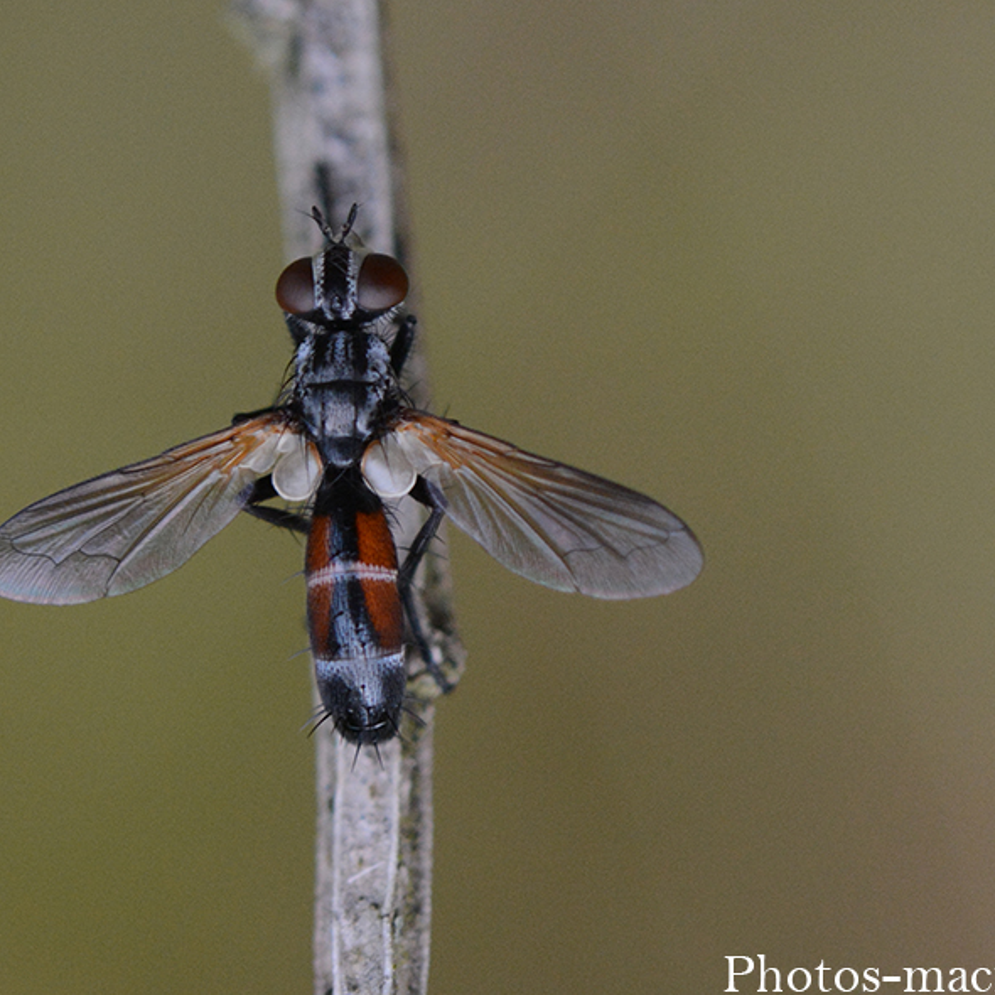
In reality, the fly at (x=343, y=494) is 0.014 m wide.
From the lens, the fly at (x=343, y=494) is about 0.029 m away.
